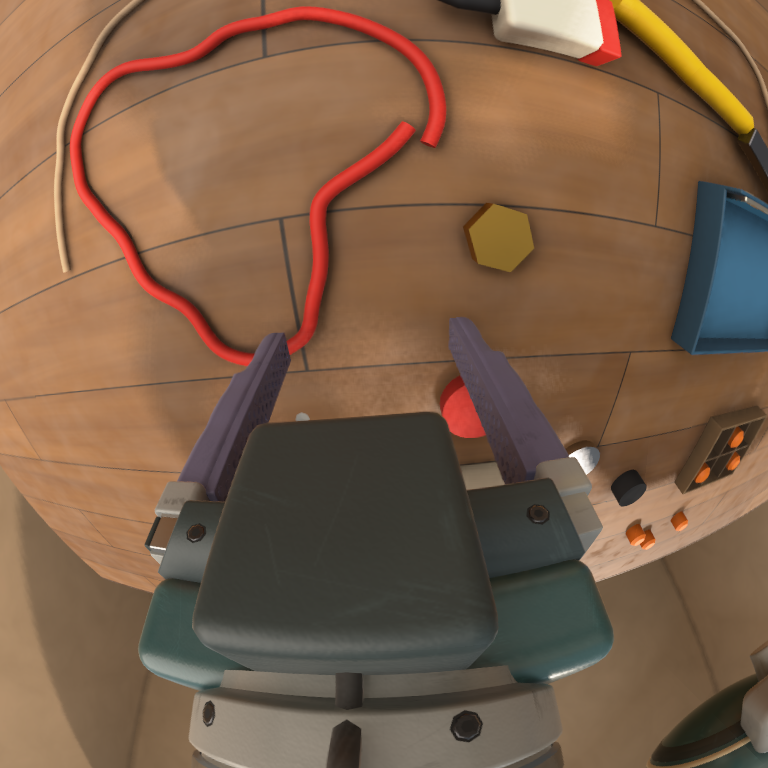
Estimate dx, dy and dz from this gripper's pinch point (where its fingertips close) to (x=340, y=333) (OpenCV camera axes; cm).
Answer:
(-1.6, -0.6, 2.1)

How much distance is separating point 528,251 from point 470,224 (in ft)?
0.107

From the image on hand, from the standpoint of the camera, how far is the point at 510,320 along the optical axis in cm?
18.5

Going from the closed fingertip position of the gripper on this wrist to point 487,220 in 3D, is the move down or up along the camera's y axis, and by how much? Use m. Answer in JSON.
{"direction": "up", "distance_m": 0.055}

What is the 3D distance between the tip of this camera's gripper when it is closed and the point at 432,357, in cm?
4.8

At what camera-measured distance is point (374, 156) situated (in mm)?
131

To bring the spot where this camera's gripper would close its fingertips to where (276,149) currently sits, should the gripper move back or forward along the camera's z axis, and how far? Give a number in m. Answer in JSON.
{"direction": "back", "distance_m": 0.035}

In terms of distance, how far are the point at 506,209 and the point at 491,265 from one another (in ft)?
0.097

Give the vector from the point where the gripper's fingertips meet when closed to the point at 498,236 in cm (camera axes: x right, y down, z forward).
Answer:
(6.4, -4.9, -1.9)

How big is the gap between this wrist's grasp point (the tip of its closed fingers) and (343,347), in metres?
0.030

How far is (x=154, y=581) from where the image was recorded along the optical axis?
408mm

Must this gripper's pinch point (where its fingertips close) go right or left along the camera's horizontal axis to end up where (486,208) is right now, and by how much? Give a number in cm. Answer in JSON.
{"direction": "right", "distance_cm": 5.7}

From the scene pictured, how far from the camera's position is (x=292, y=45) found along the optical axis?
3.97 inches

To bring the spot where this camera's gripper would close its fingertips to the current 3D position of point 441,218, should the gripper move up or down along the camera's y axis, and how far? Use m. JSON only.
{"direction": "up", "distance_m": 0.060}

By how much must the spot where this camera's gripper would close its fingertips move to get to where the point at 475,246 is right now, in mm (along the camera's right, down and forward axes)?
(52, -44, -16)

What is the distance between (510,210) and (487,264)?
3.0 centimetres

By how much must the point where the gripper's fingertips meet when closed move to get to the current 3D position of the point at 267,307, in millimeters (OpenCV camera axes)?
(-57, -20, 11)

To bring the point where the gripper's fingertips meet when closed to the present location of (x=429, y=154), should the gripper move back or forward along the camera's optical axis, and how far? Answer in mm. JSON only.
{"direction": "back", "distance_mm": 31}

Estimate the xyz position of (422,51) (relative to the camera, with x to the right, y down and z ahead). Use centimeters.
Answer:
(1.8, -15.8, 10.6)

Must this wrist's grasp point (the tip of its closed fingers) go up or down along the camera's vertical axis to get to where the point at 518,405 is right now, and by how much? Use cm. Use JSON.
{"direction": "down", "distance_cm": 2.9}
